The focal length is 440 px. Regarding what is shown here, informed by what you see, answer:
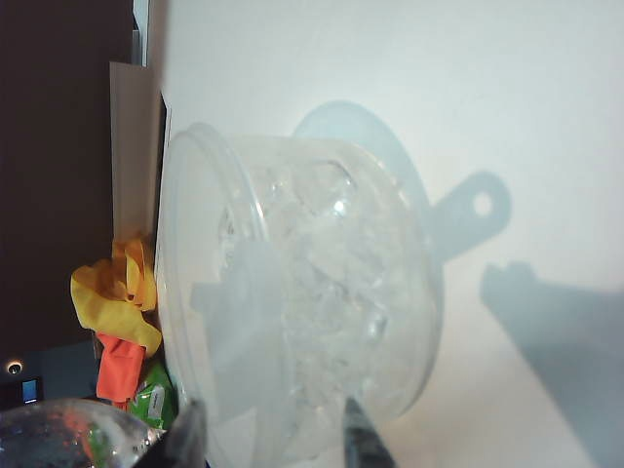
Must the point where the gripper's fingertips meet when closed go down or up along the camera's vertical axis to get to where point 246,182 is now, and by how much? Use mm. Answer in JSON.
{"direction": "up", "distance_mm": 54}

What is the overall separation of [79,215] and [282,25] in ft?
2.17

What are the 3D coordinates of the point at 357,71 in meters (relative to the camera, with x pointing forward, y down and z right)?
(0.201, -0.073, 0.018)

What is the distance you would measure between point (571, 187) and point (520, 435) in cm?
8.2

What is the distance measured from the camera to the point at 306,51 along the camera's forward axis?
0.24 meters

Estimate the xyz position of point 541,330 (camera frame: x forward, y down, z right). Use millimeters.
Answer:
(135, 29, 68)

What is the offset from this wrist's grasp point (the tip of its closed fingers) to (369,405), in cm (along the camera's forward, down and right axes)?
(7.9, 3.1, 2.9)

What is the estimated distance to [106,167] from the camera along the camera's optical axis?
0.73 meters

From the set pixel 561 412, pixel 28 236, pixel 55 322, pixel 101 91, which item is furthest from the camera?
pixel 55 322

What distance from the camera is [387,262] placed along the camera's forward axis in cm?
17.4

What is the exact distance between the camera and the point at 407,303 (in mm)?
172

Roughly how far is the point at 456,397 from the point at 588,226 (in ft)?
0.28

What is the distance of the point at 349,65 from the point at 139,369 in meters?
0.70

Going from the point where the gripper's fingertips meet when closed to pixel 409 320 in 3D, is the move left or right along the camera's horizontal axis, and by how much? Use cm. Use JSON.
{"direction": "right", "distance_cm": 4.5}

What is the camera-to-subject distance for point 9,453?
20.9 centimetres

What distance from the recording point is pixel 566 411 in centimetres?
13.0

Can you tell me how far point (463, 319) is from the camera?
162mm

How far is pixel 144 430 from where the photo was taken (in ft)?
0.81

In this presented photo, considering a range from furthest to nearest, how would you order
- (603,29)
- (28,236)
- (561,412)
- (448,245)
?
1. (28,236)
2. (448,245)
3. (561,412)
4. (603,29)

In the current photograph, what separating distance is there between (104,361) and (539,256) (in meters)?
0.85

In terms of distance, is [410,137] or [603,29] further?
[410,137]

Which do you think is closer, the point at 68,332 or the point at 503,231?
the point at 503,231

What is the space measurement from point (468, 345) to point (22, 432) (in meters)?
0.21

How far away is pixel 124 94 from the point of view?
23.82 inches

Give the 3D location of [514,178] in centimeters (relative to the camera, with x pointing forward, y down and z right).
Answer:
(13.7, -1.7, 6.1)

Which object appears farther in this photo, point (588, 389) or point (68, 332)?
point (68, 332)

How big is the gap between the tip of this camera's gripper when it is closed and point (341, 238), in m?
0.09
